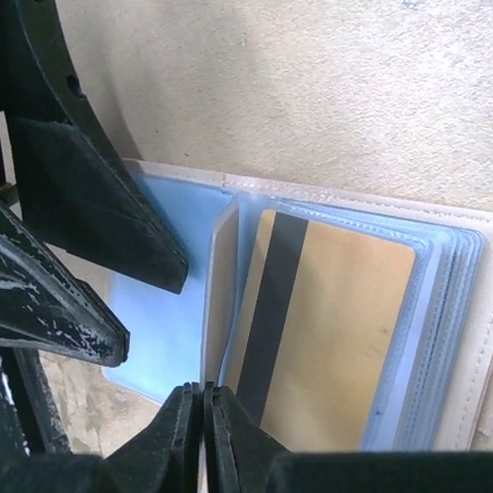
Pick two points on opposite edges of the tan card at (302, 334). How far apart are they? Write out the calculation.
True size ~ 5.3 cm
Opposite edges: (240, 319), (385, 355)
Apparent size = sqrt((385 - 240)**2 + (355 - 319)**2) = 149 px
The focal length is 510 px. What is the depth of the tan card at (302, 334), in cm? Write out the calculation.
Depth = focal length * true size / apparent size = 510 * 5.3 / 149 = 18.1 cm
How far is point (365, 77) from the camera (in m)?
0.162
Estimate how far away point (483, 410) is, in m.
0.148
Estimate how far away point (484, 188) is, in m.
0.144
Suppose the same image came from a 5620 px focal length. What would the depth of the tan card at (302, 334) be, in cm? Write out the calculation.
Depth = focal length * true size / apparent size = 5620 * 5.3 / 149 = 199.9 cm
